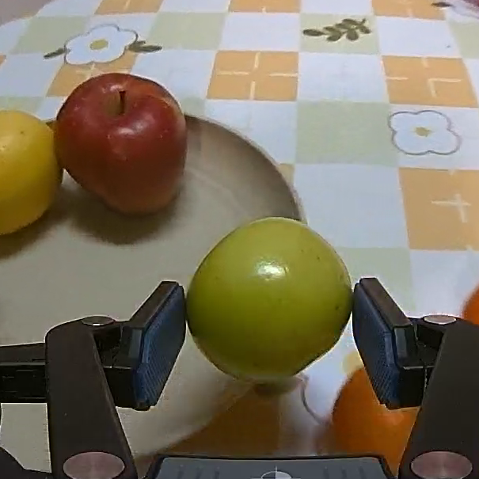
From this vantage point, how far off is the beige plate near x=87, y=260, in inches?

10.4 in.

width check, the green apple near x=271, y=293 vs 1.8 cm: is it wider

Yep.

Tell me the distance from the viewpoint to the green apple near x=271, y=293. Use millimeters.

136 mm.

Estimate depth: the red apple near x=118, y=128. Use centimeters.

25.2 cm.

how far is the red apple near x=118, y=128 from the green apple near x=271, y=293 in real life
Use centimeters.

14.0 cm.

